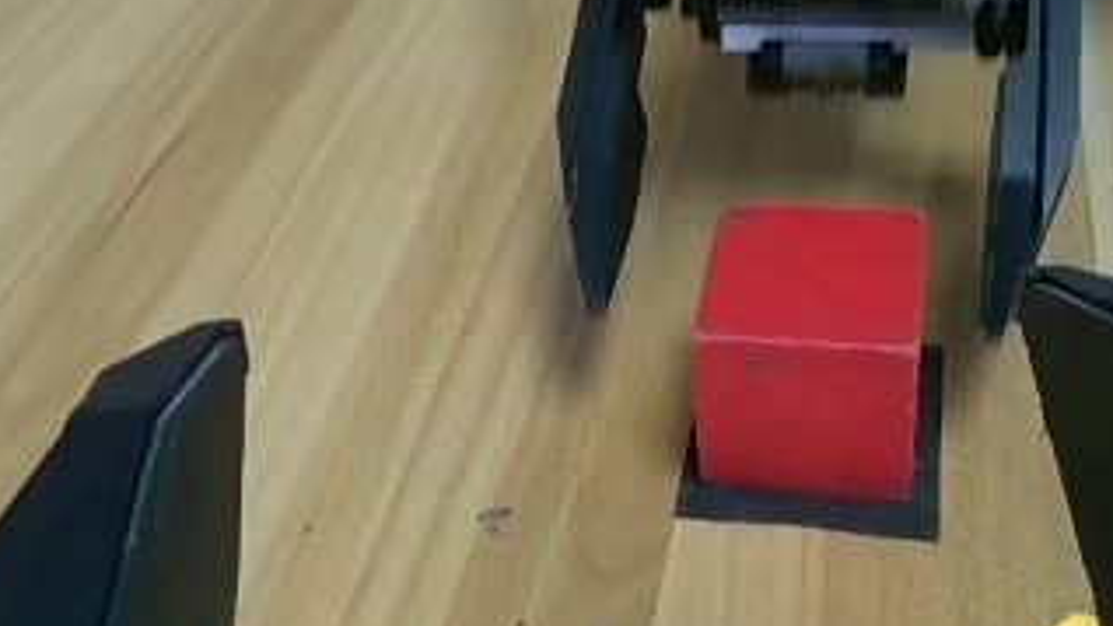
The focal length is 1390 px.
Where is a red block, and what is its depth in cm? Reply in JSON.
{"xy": [813, 351], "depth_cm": 24.2}
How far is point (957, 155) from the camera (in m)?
0.341
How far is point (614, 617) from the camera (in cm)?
25.0
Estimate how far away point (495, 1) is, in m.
0.437
